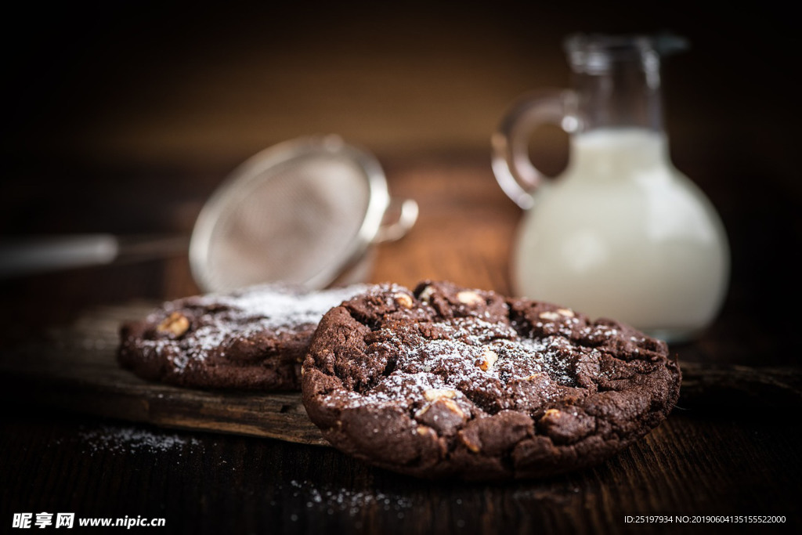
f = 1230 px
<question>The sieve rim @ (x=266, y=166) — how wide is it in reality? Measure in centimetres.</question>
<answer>7.5 cm.</answer>
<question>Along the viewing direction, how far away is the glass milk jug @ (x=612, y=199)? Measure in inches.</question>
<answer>14.7 in.</answer>
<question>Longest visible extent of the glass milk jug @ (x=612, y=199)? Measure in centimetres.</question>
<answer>9.4 cm.</answer>
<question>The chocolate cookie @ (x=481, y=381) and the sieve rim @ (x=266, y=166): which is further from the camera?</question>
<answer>The sieve rim.</answer>
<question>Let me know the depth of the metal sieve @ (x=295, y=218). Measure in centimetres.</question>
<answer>44.7 cm.</answer>
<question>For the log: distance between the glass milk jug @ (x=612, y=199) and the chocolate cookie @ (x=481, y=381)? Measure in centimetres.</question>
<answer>11.3 cm.</answer>
